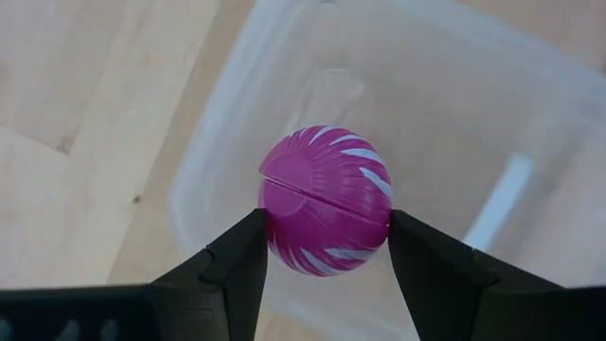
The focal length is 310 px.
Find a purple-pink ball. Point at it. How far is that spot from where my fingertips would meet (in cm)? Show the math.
Where the fingertips would meet: at (333, 227), depth ≈ 11.0 cm
Purple-pink ball: at (326, 201), depth ≈ 9.5 cm
Forward = object depth − fingertip depth = 9.5 − 11.0 = -1.5 cm
Right of the fingertips ≈ -0.4 cm
Down from the fingertips ≈ -1.0 cm
Total distance = √(forward² + right² + down²) = √((-1.5)² + (-0.4)² + (-1.0)²) = 1.8 cm
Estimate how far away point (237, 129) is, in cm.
16.1
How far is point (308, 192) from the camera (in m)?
0.10
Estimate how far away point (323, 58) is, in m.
0.15
